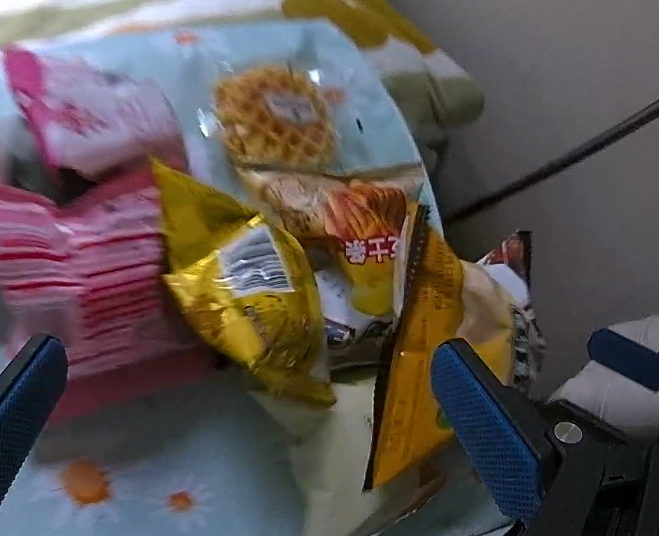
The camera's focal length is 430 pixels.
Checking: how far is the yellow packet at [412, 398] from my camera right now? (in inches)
6.6 in
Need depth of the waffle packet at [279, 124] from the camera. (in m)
0.262 m
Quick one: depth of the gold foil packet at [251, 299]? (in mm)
168 mm
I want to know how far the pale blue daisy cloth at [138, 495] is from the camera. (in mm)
181 mm
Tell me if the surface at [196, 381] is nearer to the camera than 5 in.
No
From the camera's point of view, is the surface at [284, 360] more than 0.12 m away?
Yes
